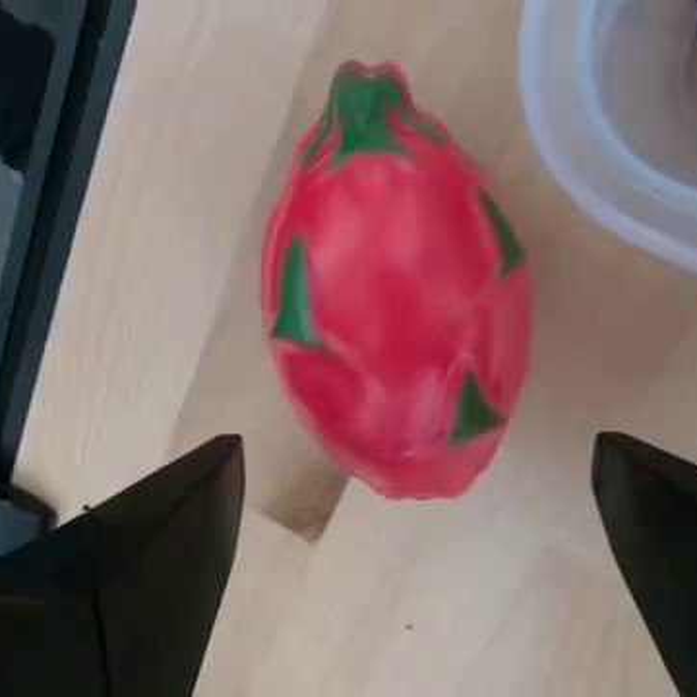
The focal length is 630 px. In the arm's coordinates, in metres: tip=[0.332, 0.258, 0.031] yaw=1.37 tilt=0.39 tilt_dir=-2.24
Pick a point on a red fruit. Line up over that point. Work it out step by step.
Red fruit: pixel (395, 291)
Where the gripper would land: (418, 458)
Offset right in the image ≈ 0.000 m
Offset up in the image ≈ 0.030 m
Image right, in the arm's axes = (cos(yaw), sin(yaw)) = (cos(1.37), sin(1.37)) = (0.199, 0.980)
Image up, in the arm's axes = (-sin(yaw), cos(yaw)) = (-0.980, 0.199)
Move = offset right * image right + offset up * image up = 0.000 * (0.199, 0.980) + 0.030 * (-0.980, 0.199) = (-0.029, 0.006) m
Goal = tip + move = (0.332, 0.258) + (-0.029, 0.006) = (0.303, 0.264) m
Distance to move = sqrt((-0.029)^2 + 0.006^2) = 0.030 m
Lined up already (within 0.02 m)? 0.030 >= 0.02, so no
